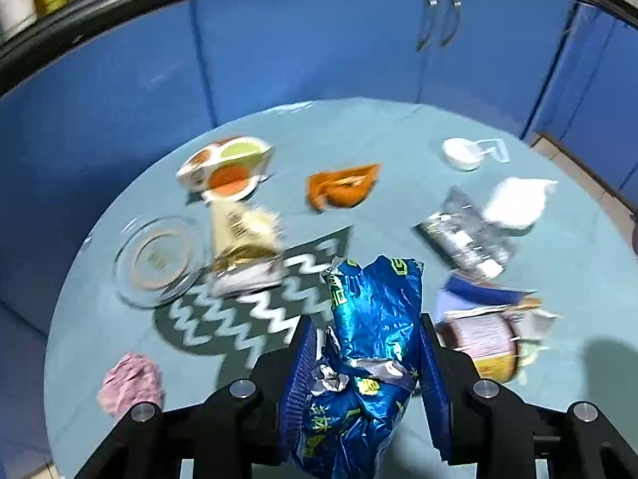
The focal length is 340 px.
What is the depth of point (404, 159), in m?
0.318
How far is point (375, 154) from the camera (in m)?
0.319
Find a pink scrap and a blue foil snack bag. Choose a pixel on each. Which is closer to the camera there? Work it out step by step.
Pink scrap: at (132, 382), depth ≈ 15.8 cm
Blue foil snack bag: at (366, 365), depth ≈ 9.2 cm
Depths: 9.2 < 15.8
Closer to the camera: blue foil snack bag
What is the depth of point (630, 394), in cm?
19.0
